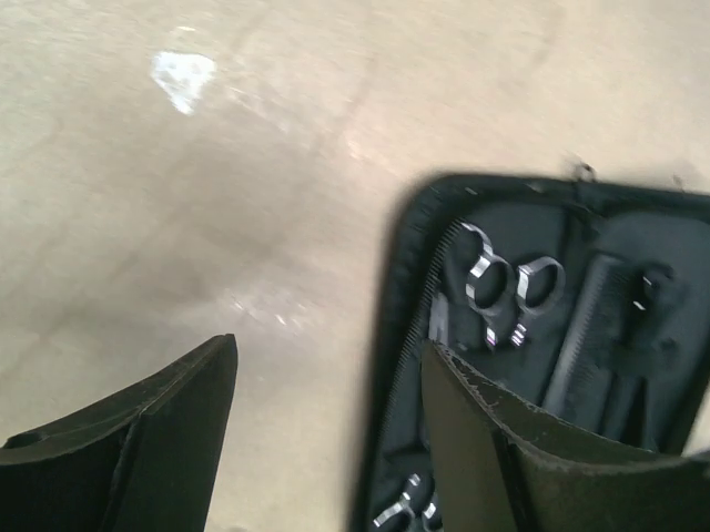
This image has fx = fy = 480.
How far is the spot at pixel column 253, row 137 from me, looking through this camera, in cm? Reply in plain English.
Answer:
In camera coordinates, the spot at pixel column 253, row 137 has a depth of 15.4 centimeters.
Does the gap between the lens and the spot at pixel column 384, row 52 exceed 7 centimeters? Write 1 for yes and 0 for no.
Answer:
1
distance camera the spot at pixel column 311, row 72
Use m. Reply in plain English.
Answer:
From the viewpoint of this photo, the spot at pixel column 311, row 72 is 0.154 meters away.
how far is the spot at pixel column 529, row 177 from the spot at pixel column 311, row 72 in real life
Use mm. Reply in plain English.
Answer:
Straight-line distance, the spot at pixel column 311, row 72 to the spot at pixel column 529, row 177: 103 millimeters.
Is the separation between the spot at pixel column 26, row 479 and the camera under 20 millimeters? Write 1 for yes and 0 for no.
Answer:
0
